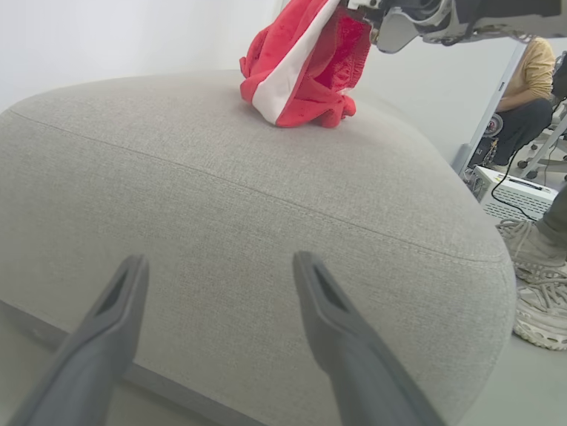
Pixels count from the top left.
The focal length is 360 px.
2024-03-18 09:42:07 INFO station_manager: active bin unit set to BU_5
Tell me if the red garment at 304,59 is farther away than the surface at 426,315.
Yes.
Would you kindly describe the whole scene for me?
A large, rounded grey cushioned surface fills most of the view, with a red and white piece of fabric near the top and part of a robotic arm beside it. Two dark gripper fingers reach in from the bottom edge. On the right, parts of people can be seen along with a white box-like device on the floor.
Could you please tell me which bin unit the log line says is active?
BU_5
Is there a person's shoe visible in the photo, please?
Yes, there is a shoe at the right side of the photo.
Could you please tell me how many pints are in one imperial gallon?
There are eight imperial pints in one imperial gallon.
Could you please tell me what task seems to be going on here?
Handling a piece of clothing
